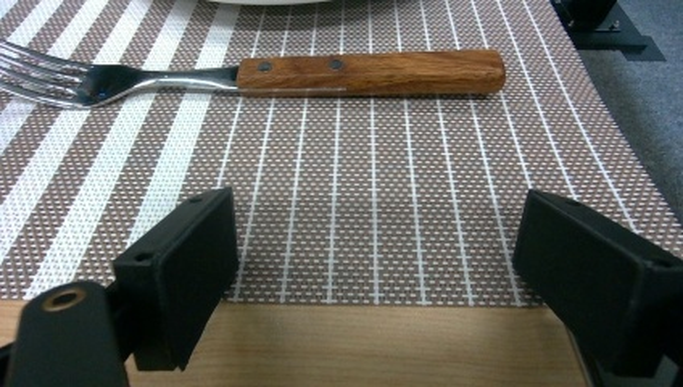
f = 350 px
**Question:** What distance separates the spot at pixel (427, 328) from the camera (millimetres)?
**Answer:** 91

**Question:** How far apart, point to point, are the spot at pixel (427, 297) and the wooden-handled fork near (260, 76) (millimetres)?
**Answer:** 96

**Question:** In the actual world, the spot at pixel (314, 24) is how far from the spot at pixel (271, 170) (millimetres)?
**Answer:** 84

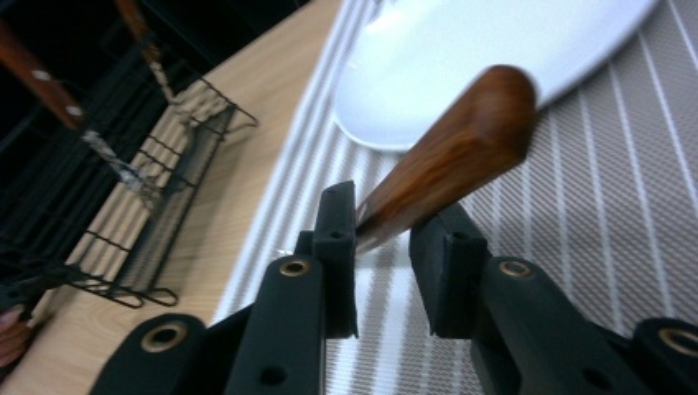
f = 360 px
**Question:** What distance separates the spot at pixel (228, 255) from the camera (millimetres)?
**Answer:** 281

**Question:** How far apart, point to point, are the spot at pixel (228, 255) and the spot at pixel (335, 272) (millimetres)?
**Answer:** 225

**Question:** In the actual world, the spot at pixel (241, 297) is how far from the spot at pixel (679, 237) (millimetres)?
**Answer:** 225

